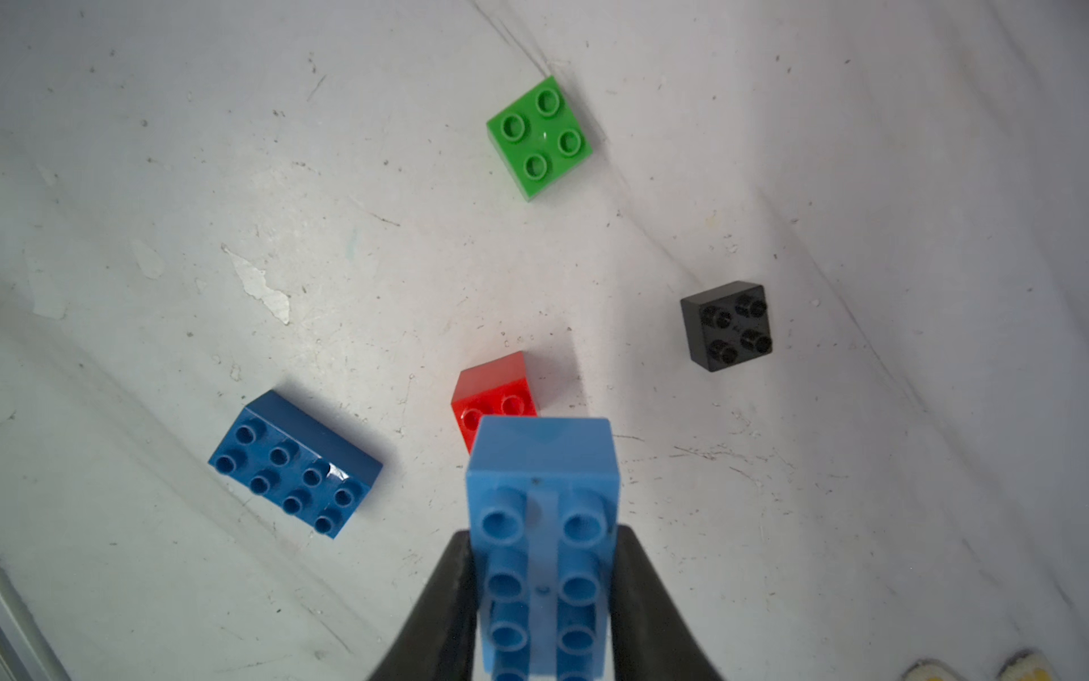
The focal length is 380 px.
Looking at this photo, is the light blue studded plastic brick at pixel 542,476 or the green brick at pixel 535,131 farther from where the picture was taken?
green brick
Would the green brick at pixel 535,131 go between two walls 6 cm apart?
Yes
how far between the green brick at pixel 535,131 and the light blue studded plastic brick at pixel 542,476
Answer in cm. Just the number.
12.8
